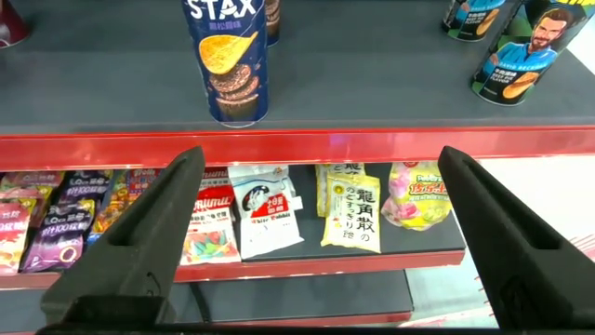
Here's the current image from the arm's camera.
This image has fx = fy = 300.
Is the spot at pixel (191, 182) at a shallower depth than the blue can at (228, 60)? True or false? True.
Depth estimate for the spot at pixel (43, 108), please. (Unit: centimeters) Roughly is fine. Around 34 centimeters.
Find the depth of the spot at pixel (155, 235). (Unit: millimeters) Around 81 millimeters.
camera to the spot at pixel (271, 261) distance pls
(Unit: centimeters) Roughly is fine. Around 68 centimeters.
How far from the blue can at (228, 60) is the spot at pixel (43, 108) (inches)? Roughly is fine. Around 9 inches.
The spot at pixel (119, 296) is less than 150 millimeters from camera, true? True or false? True.
